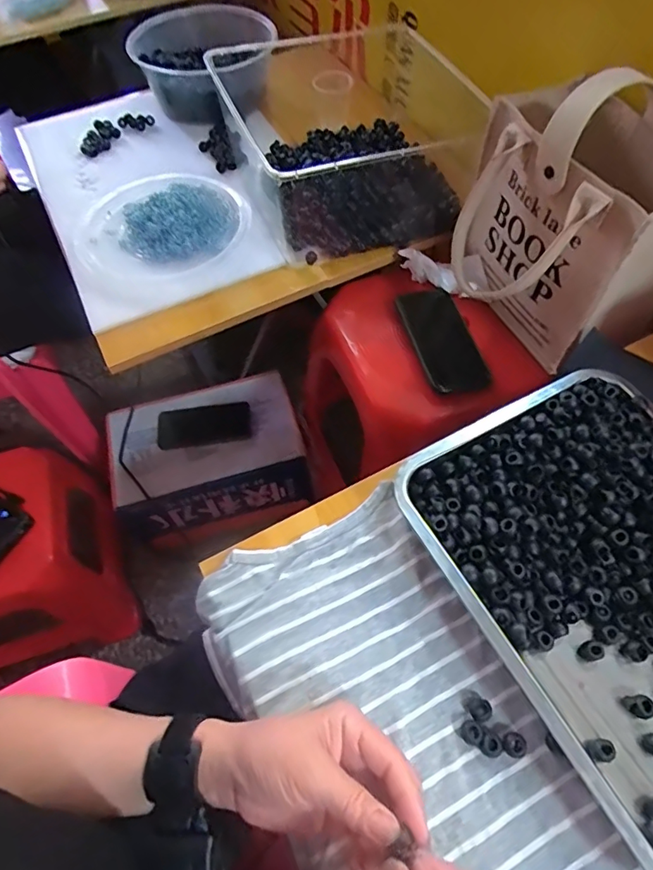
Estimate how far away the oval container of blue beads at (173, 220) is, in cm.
70.1
